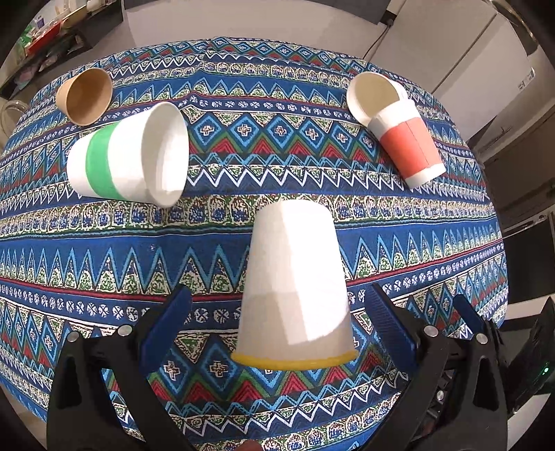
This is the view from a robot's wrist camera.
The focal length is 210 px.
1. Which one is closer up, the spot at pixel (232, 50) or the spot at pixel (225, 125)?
spot at pixel (225, 125)
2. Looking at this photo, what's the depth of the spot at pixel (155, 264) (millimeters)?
141
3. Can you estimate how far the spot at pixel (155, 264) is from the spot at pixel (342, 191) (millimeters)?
176
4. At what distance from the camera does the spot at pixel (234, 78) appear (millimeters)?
223
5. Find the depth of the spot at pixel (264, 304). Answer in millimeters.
100
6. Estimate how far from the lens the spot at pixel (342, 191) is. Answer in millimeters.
196
